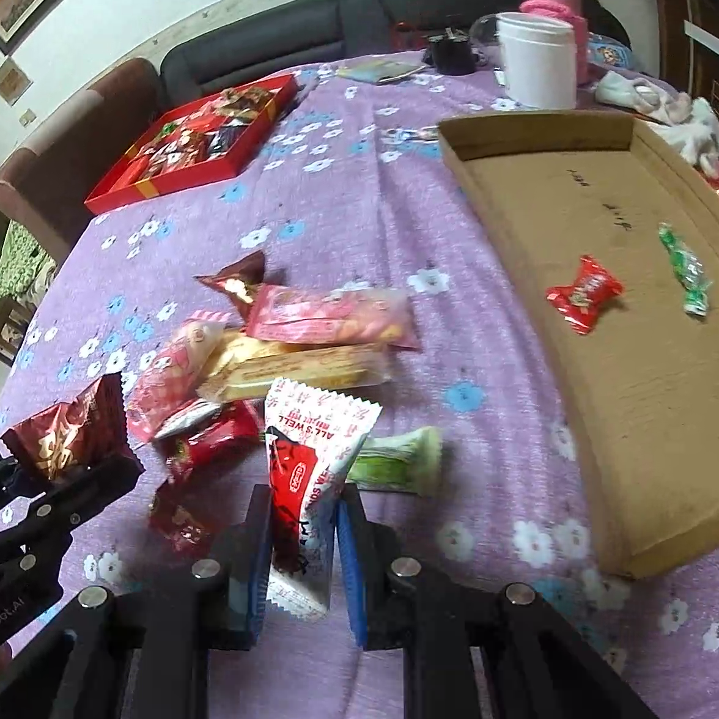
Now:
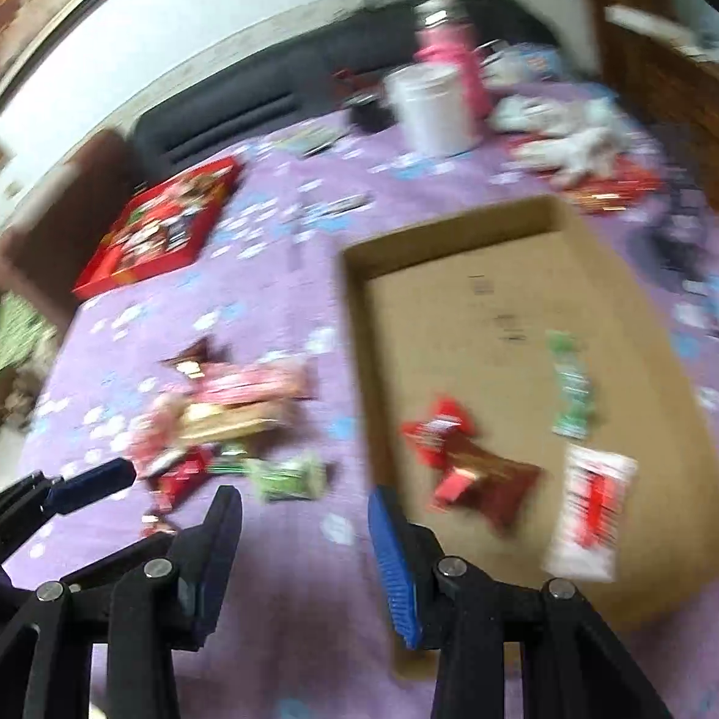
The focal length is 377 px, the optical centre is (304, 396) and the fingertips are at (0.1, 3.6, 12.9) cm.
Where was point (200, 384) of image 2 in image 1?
[250, 312]
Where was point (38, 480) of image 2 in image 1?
out of view
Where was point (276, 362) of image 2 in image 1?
[364, 294]
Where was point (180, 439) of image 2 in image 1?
[214, 387]
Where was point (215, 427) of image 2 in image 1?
[273, 374]
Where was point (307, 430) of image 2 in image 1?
[412, 393]
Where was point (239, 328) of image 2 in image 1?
[302, 250]
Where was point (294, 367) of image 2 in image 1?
[393, 303]
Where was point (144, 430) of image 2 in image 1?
[159, 370]
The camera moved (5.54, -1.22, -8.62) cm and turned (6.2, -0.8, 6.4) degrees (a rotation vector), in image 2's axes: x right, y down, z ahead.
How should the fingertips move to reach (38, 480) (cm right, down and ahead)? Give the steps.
Same point in image 1: out of view, so can't triangulate
Estimated depth ≈ 18.5 cm
Right of the camera ≈ -16.4 cm
Down from the camera ≈ 5.2 cm
Offset = (right, down, depth) - fingertips = (-16.4, 5.2, 18.5) - (0.1, 3.6, 12.9) = (-16.5, 1.6, 5.6) cm
Between the fingers? no
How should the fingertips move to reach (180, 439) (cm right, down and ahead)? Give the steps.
Same point in image 1: (214, 387)
Lens distortion: too large to triangulate
Estimated depth ≈ 28.7 cm
Right of the camera ≈ -9.9 cm
Down from the camera ≈ 3.4 cm
Offset = (right, down, depth) - fingertips = (-9.9, 3.4, 28.7) - (0.1, 3.6, 12.9) = (-10.0, -0.2, 15.8) cm
Between the fingers? no
